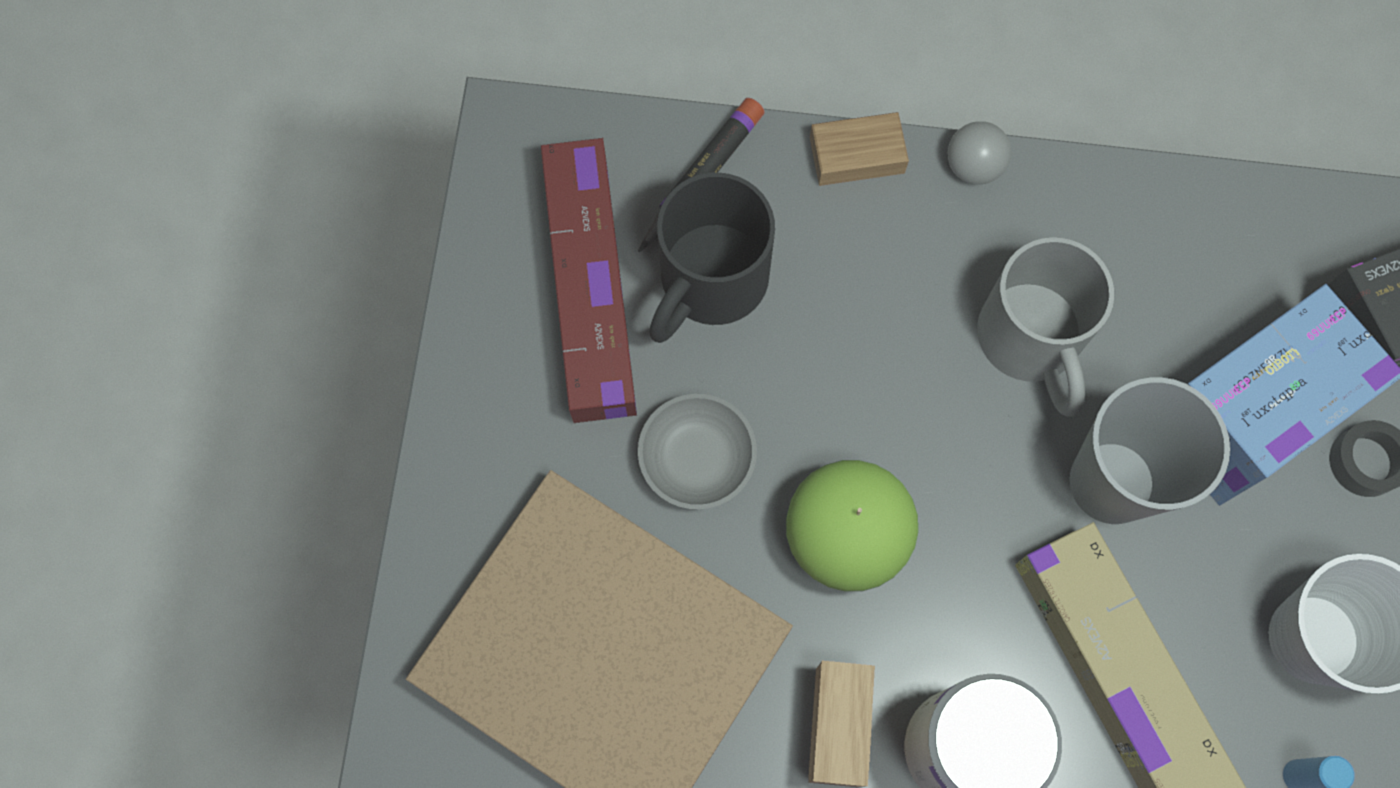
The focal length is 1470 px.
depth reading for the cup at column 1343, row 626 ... 932 mm
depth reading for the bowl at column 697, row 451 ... 965 mm
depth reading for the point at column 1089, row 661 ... 891 mm
